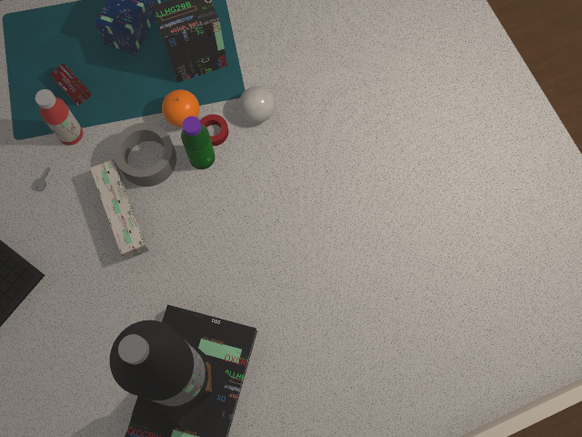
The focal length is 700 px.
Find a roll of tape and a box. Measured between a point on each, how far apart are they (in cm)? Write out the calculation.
Roll of tape: pixel (134, 139), depth ≈ 127.7 cm
Box: pixel (119, 209), depth ≈ 121.8 cm
Offset across the image ≈ 12.9 cm
Depth offset = 127.7 - 121.8 = 5.9 cm
Distance = √(offset across the image² + depth offset²) = √(12.9² + 5.9²) = 14.2 cm
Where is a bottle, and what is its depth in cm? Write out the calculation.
Position in the image: (58, 117)
Edge pixels: (48, 124), (68, 109)
Span in pixels = √((68 - 48)² + (124 - 109)²) = 25 px
True span ≈ 4.3 cm
Depth = focal length × true span / span in pixels = 700 × 4.3 / 25 = 120.4 cm
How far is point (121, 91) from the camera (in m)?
1.333
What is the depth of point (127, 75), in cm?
134.3
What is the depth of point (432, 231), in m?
1.243
